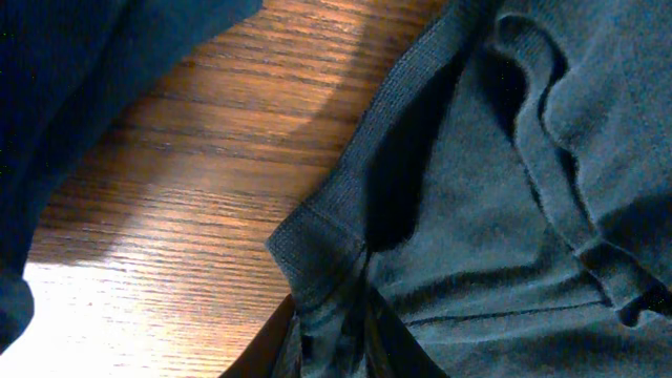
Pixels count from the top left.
The depth of the T-shirt at (473, 251) is 10 centimeters.
For the tool tip to get to the navy garment at (87, 50), move it 4 centimeters to the left, 7 centimeters up and 1 centimeter back.
The lateral offset of the T-shirt at (473, 251) from the gripper fingertips is 4 centimeters to the right.
